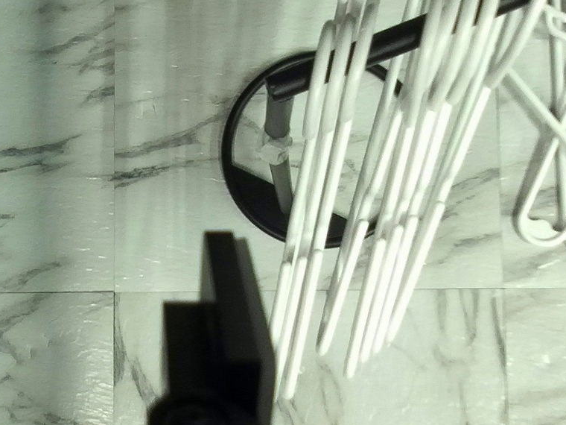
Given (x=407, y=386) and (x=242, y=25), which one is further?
(x=242, y=25)

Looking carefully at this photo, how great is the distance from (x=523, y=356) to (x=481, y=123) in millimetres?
182

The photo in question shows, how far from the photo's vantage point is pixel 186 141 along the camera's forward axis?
694mm

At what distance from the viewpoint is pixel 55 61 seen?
27.96 inches

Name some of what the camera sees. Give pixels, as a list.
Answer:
- racked hangers (427,125)

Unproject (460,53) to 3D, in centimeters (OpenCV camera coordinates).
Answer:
(6.7, -6.1, 34.0)

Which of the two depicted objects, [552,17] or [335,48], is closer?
[335,48]

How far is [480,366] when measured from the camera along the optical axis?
25.80 inches

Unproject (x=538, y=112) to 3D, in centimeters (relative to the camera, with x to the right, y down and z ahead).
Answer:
(18.9, -7.3, 67.2)

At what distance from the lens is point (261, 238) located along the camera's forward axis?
67.9 cm

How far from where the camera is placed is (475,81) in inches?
14.07

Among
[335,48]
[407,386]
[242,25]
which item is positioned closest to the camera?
[335,48]

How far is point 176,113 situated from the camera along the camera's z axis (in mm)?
698

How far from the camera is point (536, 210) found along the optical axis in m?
0.669

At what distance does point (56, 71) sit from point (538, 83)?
39.2cm

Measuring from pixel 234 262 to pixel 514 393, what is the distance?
0.559m

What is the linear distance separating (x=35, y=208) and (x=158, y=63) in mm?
164

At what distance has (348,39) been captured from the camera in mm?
342
